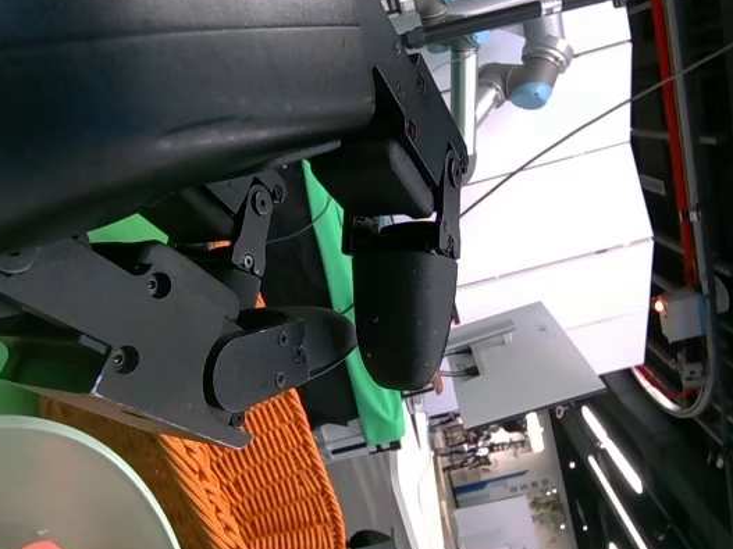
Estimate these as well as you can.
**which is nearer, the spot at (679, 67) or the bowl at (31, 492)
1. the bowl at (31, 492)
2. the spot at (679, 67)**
1

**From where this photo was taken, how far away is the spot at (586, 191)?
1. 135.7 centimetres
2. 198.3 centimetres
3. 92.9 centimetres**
2

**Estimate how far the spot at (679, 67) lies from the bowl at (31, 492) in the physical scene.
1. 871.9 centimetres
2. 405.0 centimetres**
2

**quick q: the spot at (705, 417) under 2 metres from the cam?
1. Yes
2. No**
2

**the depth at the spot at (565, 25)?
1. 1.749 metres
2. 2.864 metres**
1

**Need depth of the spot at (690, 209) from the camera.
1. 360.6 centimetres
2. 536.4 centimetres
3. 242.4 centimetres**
1

